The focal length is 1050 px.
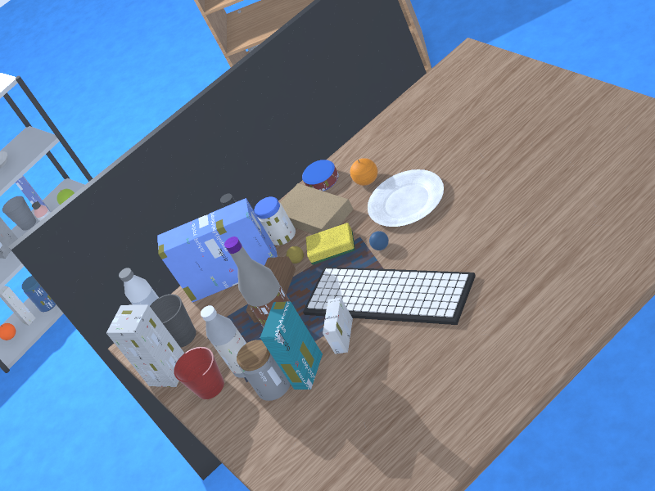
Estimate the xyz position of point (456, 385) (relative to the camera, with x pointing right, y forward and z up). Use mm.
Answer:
(244, 1994, -264)

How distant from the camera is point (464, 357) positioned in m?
2.033

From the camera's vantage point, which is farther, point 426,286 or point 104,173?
point 104,173

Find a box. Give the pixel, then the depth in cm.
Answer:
(315, 209), 245.9 cm

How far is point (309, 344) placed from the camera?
6.988 feet

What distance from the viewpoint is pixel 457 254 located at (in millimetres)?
2232

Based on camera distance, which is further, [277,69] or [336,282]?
[277,69]

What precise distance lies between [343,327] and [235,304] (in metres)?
0.337

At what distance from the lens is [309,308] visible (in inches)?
89.19

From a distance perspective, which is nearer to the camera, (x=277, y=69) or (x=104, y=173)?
(x=104, y=173)

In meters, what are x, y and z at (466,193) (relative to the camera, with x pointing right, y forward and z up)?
(0.310, 2.355, 0.116)

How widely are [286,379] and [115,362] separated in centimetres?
84.7

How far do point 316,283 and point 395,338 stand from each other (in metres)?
0.278

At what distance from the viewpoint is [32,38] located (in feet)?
19.202

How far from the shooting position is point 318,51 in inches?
112.03

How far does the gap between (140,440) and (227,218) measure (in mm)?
1325

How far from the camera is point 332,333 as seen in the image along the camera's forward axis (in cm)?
211.6

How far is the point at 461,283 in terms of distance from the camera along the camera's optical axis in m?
2.145
